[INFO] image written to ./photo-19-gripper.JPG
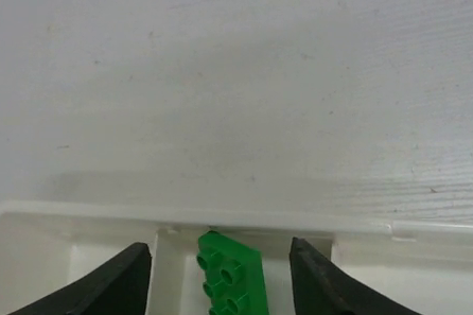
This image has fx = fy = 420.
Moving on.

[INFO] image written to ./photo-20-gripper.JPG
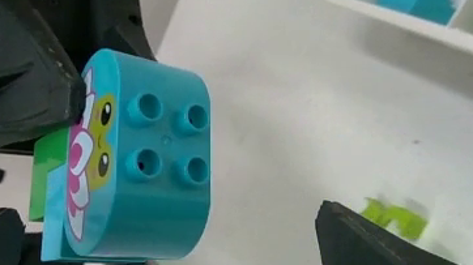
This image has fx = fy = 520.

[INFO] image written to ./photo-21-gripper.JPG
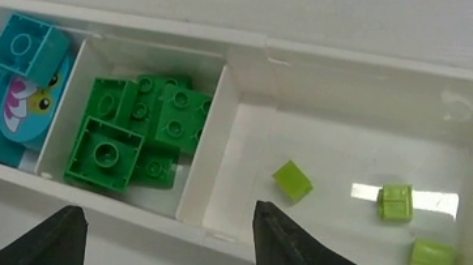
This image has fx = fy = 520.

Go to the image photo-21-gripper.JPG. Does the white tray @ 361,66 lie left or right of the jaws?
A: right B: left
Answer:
A
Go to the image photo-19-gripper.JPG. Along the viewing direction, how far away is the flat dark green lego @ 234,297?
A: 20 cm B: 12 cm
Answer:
A
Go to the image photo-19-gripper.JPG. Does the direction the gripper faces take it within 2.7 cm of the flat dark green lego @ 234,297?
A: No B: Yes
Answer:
A
